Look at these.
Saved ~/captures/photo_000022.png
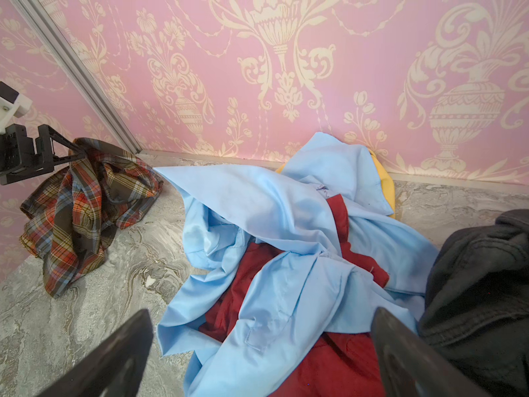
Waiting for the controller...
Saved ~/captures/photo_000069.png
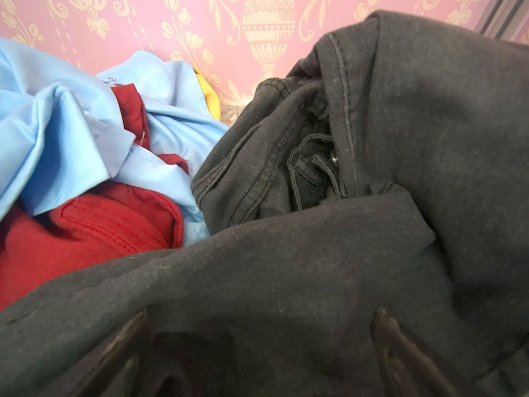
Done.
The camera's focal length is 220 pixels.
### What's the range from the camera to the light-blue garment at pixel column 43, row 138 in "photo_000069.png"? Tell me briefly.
Somewhere near 12.0 cm.

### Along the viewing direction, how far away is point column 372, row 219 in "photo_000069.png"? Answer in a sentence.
I'd estimate 12.6 cm.

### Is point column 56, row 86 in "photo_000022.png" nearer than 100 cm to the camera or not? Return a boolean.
True

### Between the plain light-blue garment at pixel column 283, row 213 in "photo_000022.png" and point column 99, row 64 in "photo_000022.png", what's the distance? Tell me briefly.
Around 65.5 cm.

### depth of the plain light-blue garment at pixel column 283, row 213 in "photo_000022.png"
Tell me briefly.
Close to 28.6 cm.

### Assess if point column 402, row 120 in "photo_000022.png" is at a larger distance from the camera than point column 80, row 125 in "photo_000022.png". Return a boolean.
False

